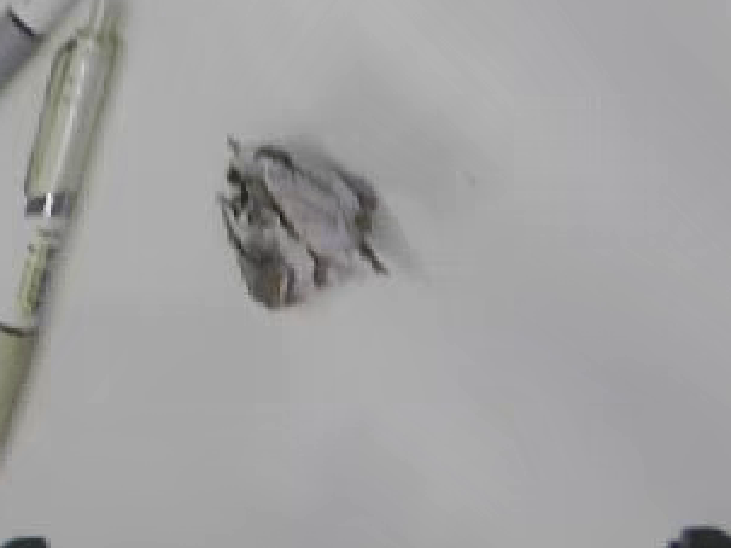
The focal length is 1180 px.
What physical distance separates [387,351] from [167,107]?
89mm

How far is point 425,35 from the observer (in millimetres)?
306

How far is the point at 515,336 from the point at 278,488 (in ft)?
0.27

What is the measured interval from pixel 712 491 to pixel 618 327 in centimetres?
4.9

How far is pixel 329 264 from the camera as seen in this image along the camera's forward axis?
0.30 meters

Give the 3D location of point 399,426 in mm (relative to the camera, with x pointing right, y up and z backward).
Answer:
(9, -42, -322)

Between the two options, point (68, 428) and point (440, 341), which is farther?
point (68, 428)

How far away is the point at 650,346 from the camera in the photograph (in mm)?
303

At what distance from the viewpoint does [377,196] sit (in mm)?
315

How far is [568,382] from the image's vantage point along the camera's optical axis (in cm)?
31.0

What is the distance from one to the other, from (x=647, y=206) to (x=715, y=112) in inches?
1.09

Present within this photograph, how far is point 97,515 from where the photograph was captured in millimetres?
349

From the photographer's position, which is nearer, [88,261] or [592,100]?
[592,100]

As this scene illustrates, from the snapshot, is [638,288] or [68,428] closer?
[638,288]

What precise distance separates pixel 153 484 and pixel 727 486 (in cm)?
16.0

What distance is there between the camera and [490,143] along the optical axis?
306mm

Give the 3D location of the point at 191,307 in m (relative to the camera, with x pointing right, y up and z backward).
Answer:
(-0.049, -0.010, -0.332)

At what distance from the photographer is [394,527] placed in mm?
327

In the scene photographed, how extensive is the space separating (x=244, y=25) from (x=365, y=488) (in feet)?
0.43

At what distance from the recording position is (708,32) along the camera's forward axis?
29.0 centimetres

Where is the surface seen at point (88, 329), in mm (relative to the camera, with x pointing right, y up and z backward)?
(-80, -16, -340)
